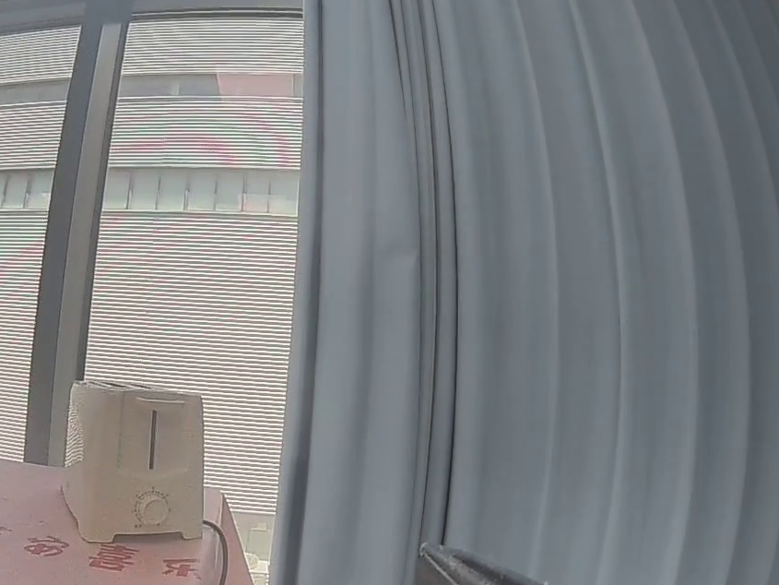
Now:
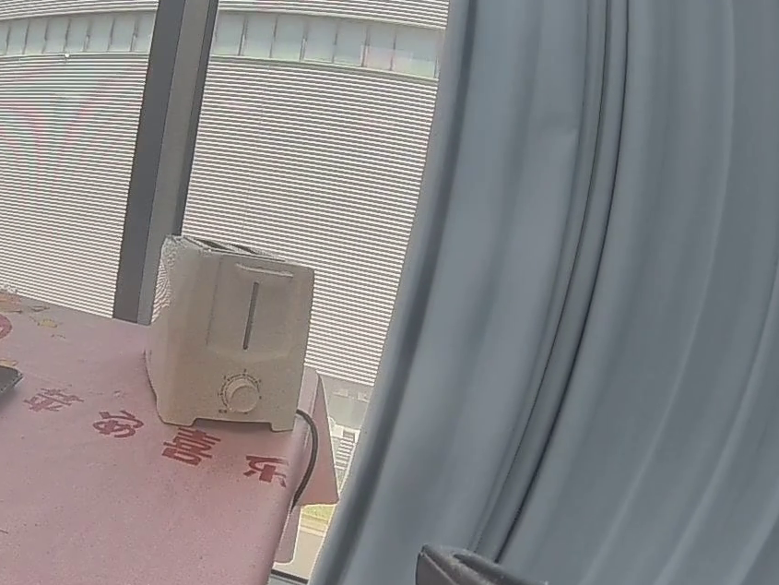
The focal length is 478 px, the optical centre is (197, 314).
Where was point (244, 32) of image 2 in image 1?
[131, 187]
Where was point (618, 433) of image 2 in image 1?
[508, 498]
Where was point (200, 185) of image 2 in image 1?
[98, 334]
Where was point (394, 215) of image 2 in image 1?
[274, 347]
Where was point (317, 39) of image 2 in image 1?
[199, 189]
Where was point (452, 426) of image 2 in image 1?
[354, 522]
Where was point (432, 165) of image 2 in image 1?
[301, 296]
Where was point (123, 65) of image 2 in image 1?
[18, 222]
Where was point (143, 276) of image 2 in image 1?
[50, 424]
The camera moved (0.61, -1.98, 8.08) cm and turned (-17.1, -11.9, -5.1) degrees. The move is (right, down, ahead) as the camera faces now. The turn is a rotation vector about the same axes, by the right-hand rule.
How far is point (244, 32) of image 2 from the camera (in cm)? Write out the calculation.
Same point in image 1: (131, 187)
Lens distortion: too large to triangulate
Depth by eye ≈ 95.1 cm
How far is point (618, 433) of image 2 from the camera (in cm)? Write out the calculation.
Same point in image 1: (508, 498)
Lens distortion: too large to triangulate
Depth by eye ≈ 65.1 cm
